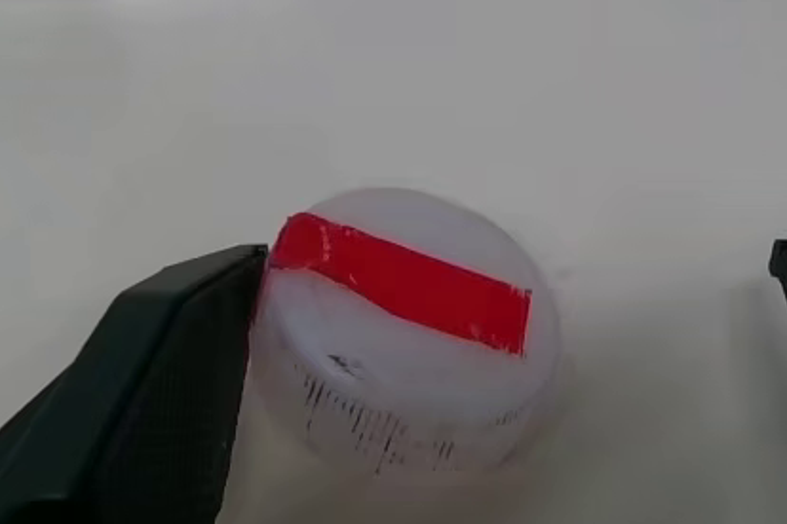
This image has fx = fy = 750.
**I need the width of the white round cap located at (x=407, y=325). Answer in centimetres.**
Maybe 3.7 centimetres.

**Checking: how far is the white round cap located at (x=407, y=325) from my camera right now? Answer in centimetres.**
The depth is 8.6 centimetres.

